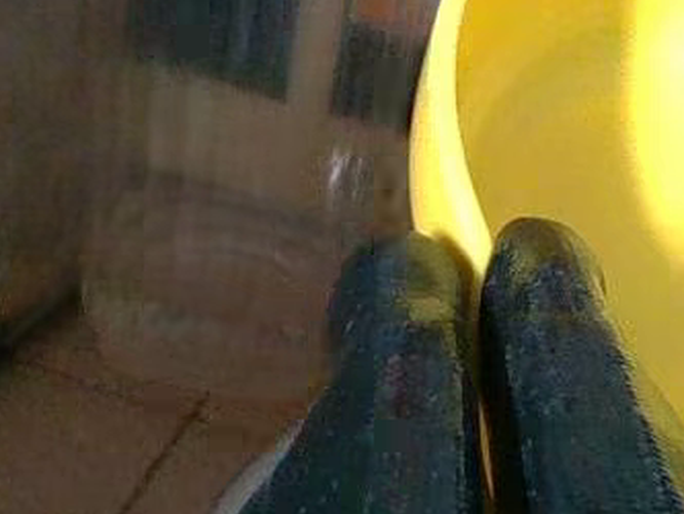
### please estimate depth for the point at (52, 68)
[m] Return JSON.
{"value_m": 0.198}

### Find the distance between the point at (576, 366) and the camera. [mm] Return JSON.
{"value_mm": 67}

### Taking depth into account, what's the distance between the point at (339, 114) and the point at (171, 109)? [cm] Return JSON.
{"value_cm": 4.8}

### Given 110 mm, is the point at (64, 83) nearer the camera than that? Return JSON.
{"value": false}

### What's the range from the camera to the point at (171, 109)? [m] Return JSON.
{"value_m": 0.228}

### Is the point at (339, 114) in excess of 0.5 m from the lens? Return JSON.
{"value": false}

